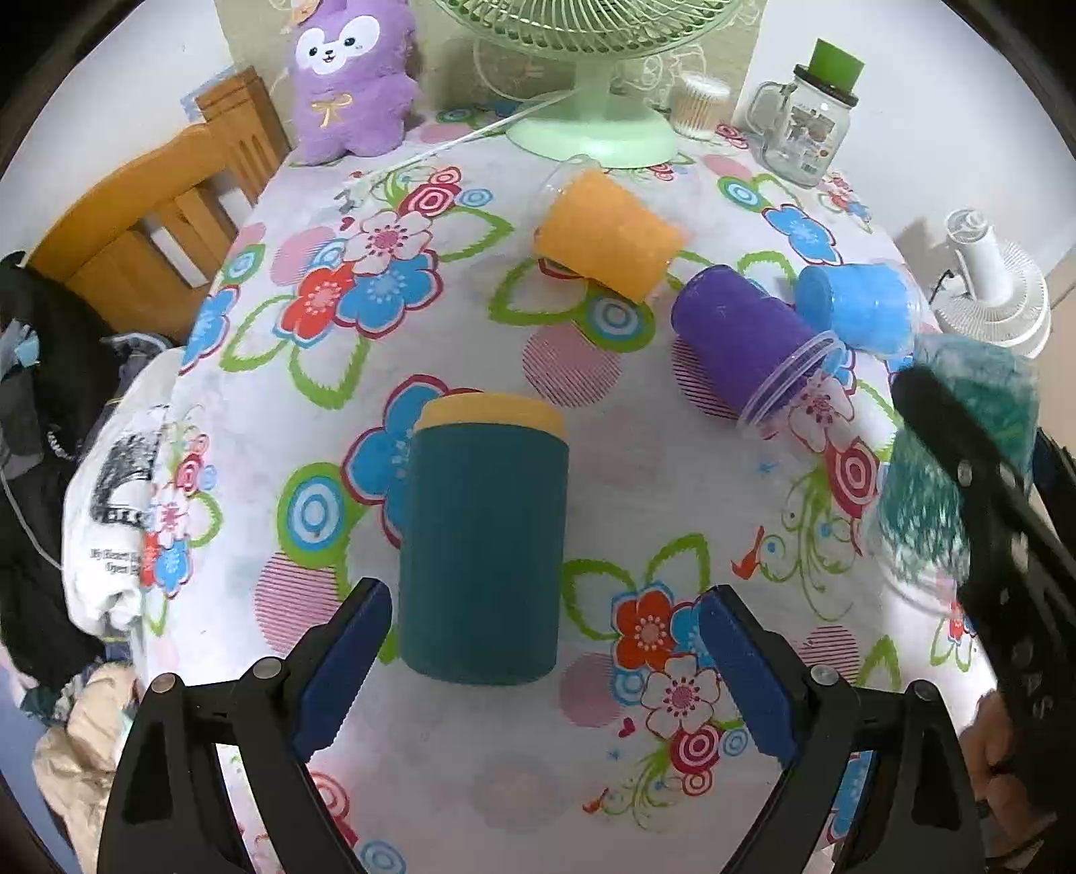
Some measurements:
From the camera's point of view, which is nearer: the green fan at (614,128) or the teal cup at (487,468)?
The teal cup

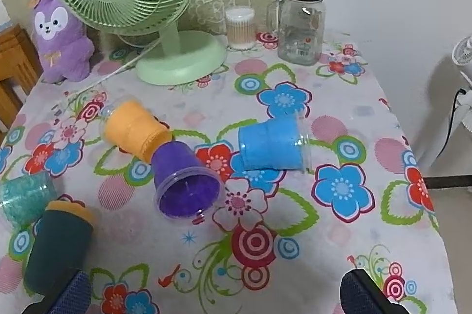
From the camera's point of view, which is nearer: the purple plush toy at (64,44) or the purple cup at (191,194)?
The purple cup

